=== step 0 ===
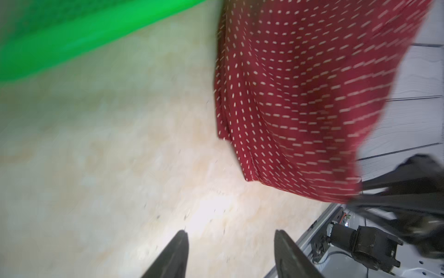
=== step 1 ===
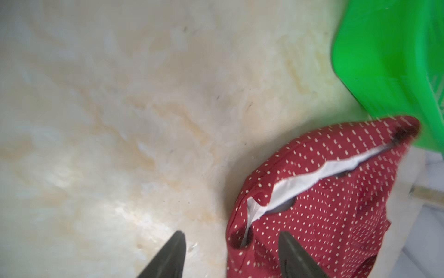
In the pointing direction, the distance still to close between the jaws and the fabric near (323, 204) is 10 centimetres.
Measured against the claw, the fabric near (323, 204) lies right.
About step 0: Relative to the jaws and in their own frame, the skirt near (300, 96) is 8 centimetres right, 5 centimetres up and 12 centimetres forward.
